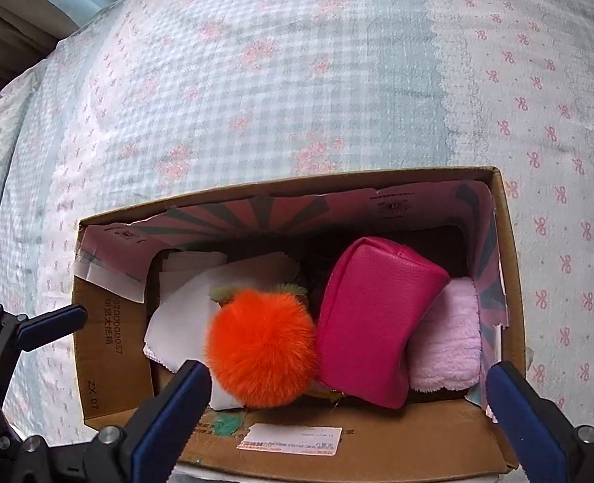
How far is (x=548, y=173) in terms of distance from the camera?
0.710 feet

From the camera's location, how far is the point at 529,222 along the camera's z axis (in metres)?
0.22

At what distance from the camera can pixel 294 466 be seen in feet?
0.51

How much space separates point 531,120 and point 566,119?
42 mm

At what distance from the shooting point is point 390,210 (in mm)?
202

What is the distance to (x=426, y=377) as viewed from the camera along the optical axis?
0.616 feet

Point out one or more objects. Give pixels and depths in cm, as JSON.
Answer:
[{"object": "bright pink pouch", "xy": [373, 318], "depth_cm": 17.5}, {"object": "brown cardboard box", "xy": [502, 292], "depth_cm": 14.1}, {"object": "light pink towel", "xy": [447, 339], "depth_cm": 18.3}, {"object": "blue checked blanket", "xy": [346, 70], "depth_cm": 29.7}, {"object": "fluffy orange ball", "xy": [262, 347], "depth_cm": 17.9}]

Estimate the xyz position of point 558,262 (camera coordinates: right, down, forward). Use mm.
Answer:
(211, 12, 202)

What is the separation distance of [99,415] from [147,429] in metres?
0.21

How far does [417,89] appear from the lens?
27.0 centimetres

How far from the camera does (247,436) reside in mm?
193

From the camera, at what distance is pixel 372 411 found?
20.8cm

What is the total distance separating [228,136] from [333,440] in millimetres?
294

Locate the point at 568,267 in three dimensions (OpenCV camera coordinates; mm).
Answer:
(221, 16, 197)

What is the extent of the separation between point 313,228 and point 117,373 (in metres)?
0.22

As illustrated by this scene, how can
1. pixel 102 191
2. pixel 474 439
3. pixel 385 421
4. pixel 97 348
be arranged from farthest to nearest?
pixel 102 191 → pixel 97 348 → pixel 385 421 → pixel 474 439

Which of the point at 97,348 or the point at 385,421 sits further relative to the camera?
the point at 97,348

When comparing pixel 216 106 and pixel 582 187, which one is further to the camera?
pixel 216 106
